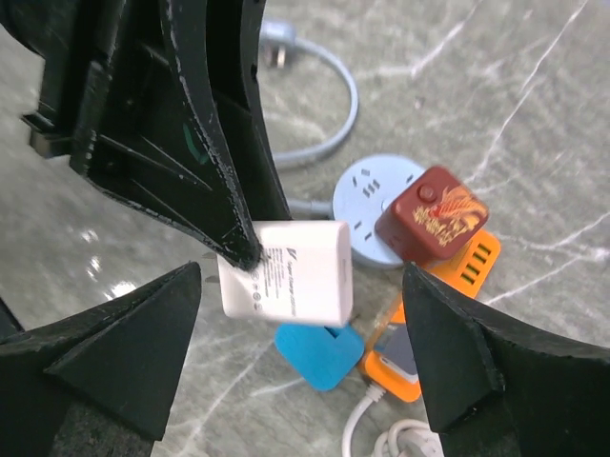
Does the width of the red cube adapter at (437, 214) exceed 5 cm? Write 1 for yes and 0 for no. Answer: 1
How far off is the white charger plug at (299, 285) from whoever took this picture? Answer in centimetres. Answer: 16.2
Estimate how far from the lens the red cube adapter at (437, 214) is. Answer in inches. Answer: 10.4
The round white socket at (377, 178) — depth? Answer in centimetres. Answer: 33.4
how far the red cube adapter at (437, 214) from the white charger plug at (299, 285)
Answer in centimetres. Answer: 14.2
